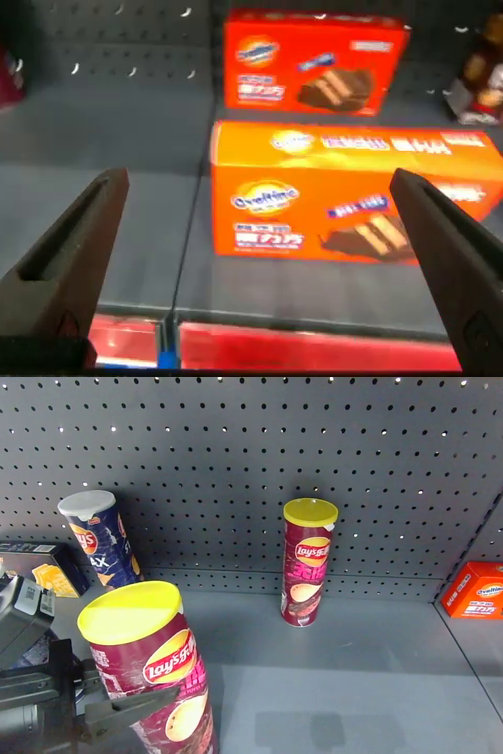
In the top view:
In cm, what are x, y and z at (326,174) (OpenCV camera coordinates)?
(4.5, -0.8, 20.7)

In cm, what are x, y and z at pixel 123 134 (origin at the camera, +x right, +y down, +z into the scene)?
(-13.8, -5.9, 36.5)

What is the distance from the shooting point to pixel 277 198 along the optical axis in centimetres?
22.2

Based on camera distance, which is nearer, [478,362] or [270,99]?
[478,362]

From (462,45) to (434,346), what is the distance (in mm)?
338

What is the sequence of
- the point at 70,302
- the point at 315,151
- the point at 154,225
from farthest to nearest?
the point at 154,225 → the point at 315,151 → the point at 70,302

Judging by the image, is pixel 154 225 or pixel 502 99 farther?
pixel 502 99

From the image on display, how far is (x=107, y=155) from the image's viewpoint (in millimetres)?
344

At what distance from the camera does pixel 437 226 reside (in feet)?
0.317

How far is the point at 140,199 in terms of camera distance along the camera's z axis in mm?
310

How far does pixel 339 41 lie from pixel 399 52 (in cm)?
6.7

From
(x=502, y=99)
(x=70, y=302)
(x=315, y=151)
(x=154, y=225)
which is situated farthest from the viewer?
(x=502, y=99)

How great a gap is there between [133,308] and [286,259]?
12.1 cm

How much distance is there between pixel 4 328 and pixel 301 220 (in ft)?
0.635

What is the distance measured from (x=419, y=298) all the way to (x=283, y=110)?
25.9cm

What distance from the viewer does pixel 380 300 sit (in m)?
0.256

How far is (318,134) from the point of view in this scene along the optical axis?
0.221 meters

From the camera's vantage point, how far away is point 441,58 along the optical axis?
0.412m

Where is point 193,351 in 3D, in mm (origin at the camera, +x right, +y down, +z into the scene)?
(-43, 120, 250)

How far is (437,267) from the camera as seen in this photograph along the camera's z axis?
9.7cm

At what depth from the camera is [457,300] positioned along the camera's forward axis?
8.8 centimetres

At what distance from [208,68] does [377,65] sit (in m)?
0.198

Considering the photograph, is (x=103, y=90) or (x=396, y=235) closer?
(x=396, y=235)
